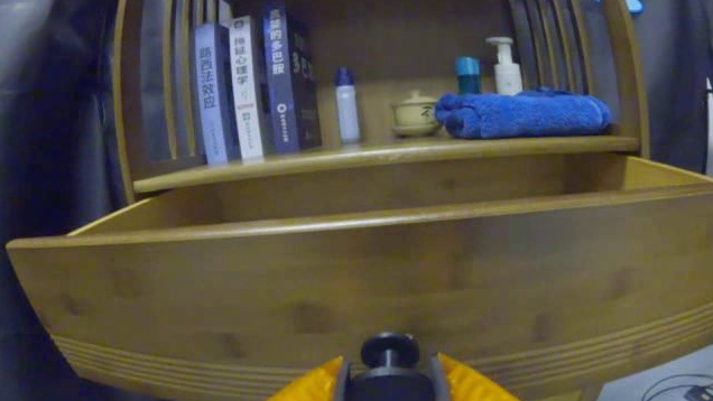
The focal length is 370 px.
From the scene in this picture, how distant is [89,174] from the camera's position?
647mm

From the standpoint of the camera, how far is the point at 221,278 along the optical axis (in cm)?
15.3

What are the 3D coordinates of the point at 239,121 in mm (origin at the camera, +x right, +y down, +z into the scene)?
(-175, -136, 517)

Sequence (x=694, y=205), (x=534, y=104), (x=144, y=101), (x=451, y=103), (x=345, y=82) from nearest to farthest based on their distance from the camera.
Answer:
(x=694, y=205) → (x=534, y=104) → (x=451, y=103) → (x=345, y=82) → (x=144, y=101)

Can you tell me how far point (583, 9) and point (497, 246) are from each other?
842 millimetres

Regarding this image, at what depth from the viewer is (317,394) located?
0.110 metres

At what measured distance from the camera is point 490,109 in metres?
0.348

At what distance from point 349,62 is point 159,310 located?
23.89 inches

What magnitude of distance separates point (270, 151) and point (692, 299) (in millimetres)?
539

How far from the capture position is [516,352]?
0.498 ft

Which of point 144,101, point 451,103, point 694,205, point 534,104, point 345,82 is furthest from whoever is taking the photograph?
point 144,101

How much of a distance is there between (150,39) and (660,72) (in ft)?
4.130

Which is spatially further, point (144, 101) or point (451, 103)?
point (144, 101)

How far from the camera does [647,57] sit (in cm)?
62.6

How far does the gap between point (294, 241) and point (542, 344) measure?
0.430 ft

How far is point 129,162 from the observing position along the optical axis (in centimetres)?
34.5

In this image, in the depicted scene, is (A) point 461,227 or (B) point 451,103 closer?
(A) point 461,227

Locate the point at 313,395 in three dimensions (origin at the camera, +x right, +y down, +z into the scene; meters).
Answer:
(-0.017, 0.076, 0.109)

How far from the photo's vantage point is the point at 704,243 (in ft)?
0.436

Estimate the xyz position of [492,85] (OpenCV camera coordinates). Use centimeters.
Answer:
(24.9, -25.1, 62.4)

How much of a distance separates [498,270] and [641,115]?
0.299 meters

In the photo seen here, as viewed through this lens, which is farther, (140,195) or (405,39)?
(405,39)

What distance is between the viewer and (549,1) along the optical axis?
0.413 meters
